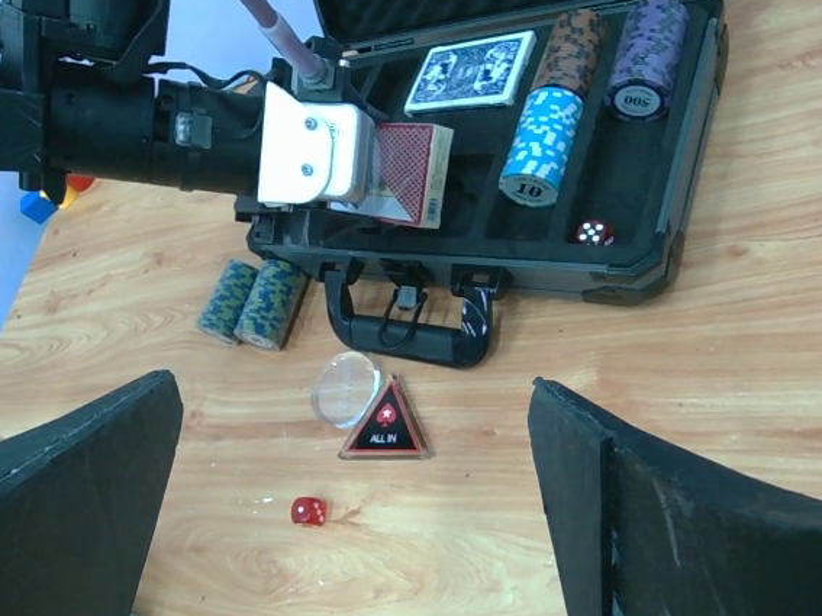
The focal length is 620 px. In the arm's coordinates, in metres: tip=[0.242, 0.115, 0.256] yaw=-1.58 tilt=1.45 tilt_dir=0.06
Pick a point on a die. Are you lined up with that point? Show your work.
Die: at (308, 515)
Going straight down, the gripper lands at: (600, 555)
Error right in the picture ≈ -0.180 m
Error up in the picture ≈ 0.040 m
Picture right, in the arm's axes = (cos(yaw), sin(yaw)) = (cos(-1.58), sin(-1.58)) = (-0.009, -1.000)
Picture up, in the arm's axes = (-sin(yaw), cos(yaw)) = (1.000, -0.009)
Move = error right * picture right + error up * picture up = -0.180 * (-0.009, -1.000) + 0.040 * (1.000, -0.009) = (0.042, 0.180) m
Target = tip + move = (0.242, 0.115) + (0.042, 0.180) = (0.284, 0.295) m
Length of the move = sqrt(0.042^2 + 0.180^2) = 0.185 m
Lined up (within 0.02 m)? 0.185 >= 0.02, so no
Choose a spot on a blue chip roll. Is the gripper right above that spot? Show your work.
Blue chip roll: at (529, 181)
Going straight down, the gripper lands at: (600, 555)
Error right in the picture ≈ 0.011 m (measured in the arm's xy plane; from this camera angle, the point appears left of the landing spot)
Error up in the picture ≈ 0.210 m
Picture right, in the arm's axes = (cos(yaw), sin(yaw)) = (cos(-1.58), sin(-1.58)) = (-0.009, -1.000)
Picture up, in the arm's axes = (-sin(yaw), cos(yaw)) = (1.000, -0.009)
Move = error right * picture right + error up * picture up = 0.011 * (-0.009, -1.000) + 0.210 * (1.000, -0.009) = (0.210, -0.013) m
Target = tip + move = (0.242, 0.115) + (0.210, -0.013) = (0.452, 0.102) m
Length of the move = sqrt(0.210^2 + (-0.013)^2) = 0.210 m
Lined up (within 0.02 m)? 0.210 >= 0.02, so no
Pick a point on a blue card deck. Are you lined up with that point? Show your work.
Blue card deck: at (470, 73)
Going straight down, the gripper lands at: (600, 555)
Error right in the picture ≈ -0.018 m
Error up in the picture ≈ 0.333 m
Picture right, in the arm's axes = (cos(yaw), sin(yaw)) = (cos(-1.58), sin(-1.58)) = (-0.009, -1.000)
Picture up, in the arm's axes = (-sin(yaw), cos(yaw)) = (1.000, -0.009)
Move = error right * picture right + error up * picture up = -0.018 * (-0.009, -1.000) + 0.333 * (1.000, -0.009) = (0.333, 0.015) m
Target = tip + move = (0.242, 0.115) + (0.333, 0.015) = (0.575, 0.130) m
Length of the move = sqrt(0.333^2 + 0.015^2) = 0.333 m
Lined up (within 0.02 m)? 0.333 >= 0.02, so no
